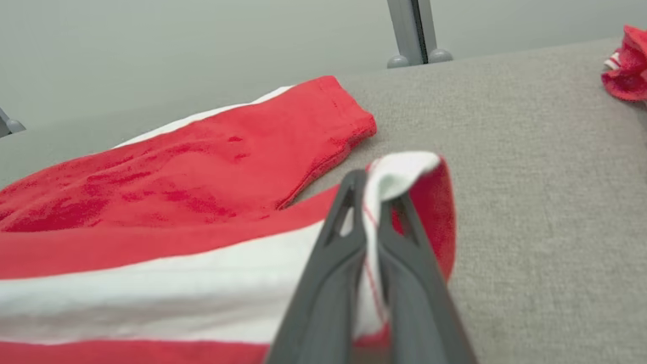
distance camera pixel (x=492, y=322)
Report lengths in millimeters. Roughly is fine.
About 174 millimeters.
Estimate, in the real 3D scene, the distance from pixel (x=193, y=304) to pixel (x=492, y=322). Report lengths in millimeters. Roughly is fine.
About 121 millimeters.
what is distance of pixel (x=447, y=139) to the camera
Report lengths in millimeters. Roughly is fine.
About 273 millimeters.
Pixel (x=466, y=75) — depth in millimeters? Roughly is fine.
About 344 millimeters.
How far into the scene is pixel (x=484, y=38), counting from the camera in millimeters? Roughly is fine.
About 610 millimeters.
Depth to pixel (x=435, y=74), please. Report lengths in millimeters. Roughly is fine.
About 366 millimeters.
